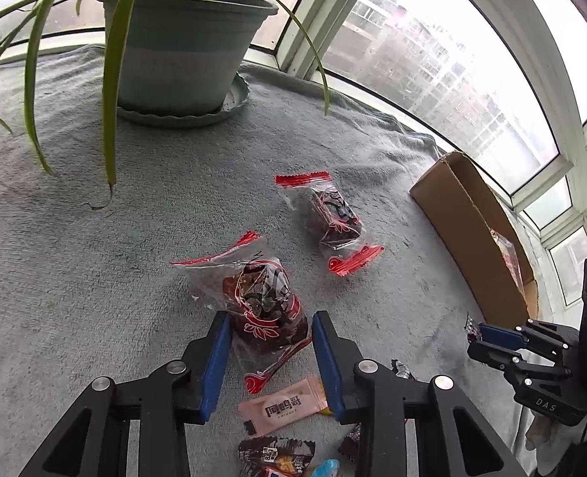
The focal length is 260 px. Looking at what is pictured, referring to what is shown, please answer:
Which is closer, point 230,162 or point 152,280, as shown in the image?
point 152,280

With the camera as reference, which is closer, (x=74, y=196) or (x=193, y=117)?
(x=74, y=196)

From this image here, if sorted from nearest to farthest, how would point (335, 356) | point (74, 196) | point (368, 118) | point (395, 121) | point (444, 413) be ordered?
point (444, 413), point (335, 356), point (74, 196), point (368, 118), point (395, 121)

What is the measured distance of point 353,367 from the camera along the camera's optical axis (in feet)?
0.251

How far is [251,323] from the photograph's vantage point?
100 mm

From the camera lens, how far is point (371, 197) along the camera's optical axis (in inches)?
9.82

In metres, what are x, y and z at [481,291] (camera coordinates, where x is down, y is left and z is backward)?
(0.059, -0.230, -0.248)

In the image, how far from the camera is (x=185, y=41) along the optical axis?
123 millimetres

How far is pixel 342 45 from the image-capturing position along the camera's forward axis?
0.313 m

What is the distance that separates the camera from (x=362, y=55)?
0.329m

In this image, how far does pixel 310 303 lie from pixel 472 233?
0.213m

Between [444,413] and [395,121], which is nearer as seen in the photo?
[444,413]

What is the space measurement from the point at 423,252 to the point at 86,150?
31.7 centimetres

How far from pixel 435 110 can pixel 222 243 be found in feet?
1.651

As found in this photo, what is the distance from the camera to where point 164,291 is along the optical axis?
123 millimetres

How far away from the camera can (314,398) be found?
0.125 meters

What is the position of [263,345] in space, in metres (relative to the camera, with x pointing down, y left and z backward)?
(0.045, 0.012, -0.102)

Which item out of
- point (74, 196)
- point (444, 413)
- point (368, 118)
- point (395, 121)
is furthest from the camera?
point (395, 121)

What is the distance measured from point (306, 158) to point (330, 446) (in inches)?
9.05

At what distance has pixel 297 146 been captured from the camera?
24.0 centimetres

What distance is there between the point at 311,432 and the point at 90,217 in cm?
18.4

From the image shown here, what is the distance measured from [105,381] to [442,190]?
318 millimetres

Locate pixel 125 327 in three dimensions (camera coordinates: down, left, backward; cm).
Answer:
(4.4, 8.4, -10.5)
